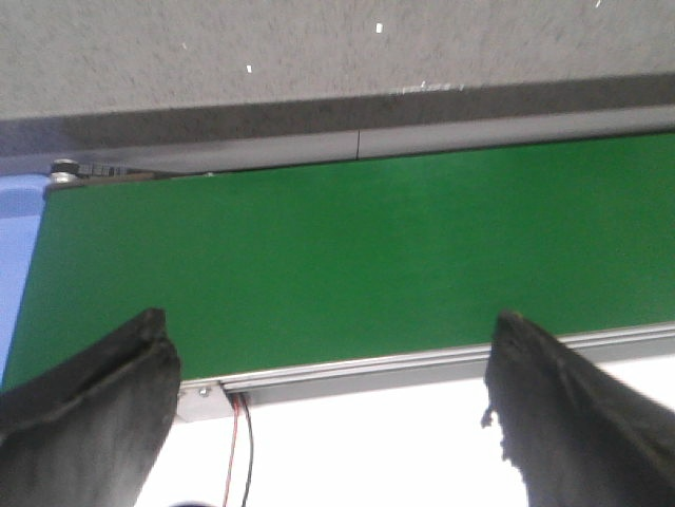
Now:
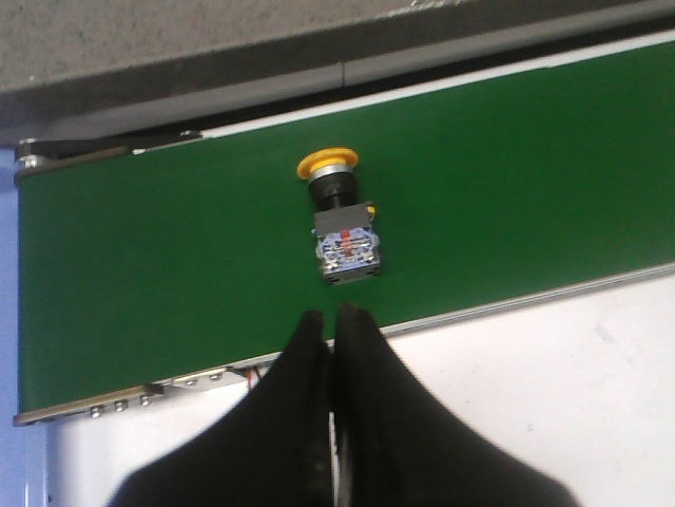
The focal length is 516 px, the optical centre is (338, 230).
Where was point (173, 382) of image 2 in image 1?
hidden
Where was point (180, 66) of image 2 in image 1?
[215, 113]
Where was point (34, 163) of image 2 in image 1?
[64, 179]
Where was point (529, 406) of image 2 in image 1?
hidden
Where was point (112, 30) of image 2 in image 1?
[160, 79]
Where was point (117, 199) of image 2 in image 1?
[135, 217]
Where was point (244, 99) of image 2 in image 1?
[265, 154]
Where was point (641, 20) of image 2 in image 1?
[628, 127]
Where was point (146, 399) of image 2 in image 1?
hidden
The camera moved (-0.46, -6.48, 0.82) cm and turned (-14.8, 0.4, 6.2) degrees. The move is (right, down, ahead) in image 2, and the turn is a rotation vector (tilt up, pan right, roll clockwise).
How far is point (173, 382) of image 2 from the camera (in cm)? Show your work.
Match in image 1: hidden, so can't triangulate
Depth by eye ~ 30.1 cm
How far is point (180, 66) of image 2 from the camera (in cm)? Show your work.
Match in image 1: (215, 113)
Lens distortion: small
Without the rotation = (215, 113) rotated by (14.8, -0.4, -6.2) degrees = (178, -23)
Parallax in y = -23 - 66 = -89 px
Pixels from centre = -23 - 230 = -253 px
Depth = (focal length * move down - pixels from centre * move ahead) / parallax = (516 * (-6.48) - (-253) * 0.82) / (-89) = (-3343.68 - (-207.46)) / (-89) = -3136.22 / (-89) = 35.2 cm
